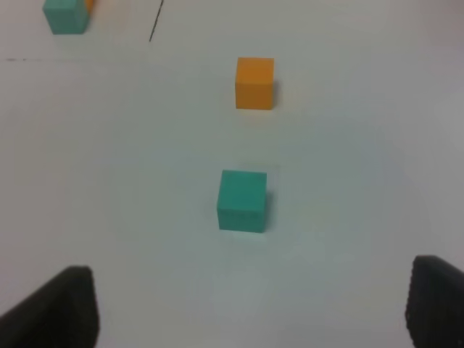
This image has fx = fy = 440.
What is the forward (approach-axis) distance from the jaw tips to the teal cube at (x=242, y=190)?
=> 24.4 centimetres ahead.
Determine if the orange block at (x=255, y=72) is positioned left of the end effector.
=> no
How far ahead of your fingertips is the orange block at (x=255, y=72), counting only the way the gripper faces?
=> Close to 37.1 centimetres.
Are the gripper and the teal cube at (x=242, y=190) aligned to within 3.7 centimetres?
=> no
